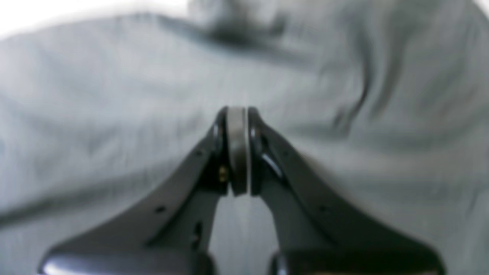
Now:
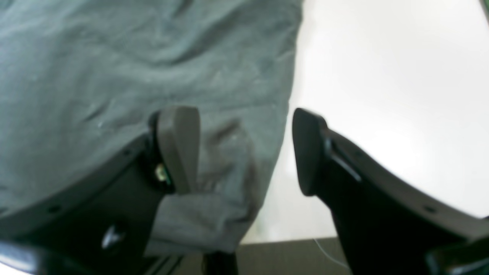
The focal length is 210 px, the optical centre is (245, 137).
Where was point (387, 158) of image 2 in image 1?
out of view
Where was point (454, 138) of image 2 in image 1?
out of view
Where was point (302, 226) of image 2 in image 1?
out of view
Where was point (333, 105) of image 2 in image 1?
out of view
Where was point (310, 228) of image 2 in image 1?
out of view
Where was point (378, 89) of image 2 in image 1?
out of view
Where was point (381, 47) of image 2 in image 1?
out of view
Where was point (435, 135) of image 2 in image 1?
out of view
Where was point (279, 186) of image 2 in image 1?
out of view
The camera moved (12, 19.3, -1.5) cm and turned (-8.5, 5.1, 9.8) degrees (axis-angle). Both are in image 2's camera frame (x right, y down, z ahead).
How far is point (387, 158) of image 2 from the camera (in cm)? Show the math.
Same point in image 1: out of view, so can't triangulate
Estimated depth ≈ 15.0 cm
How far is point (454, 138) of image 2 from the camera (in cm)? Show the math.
Same point in image 1: out of view, so can't triangulate
Estimated depth ≈ 14.7 cm
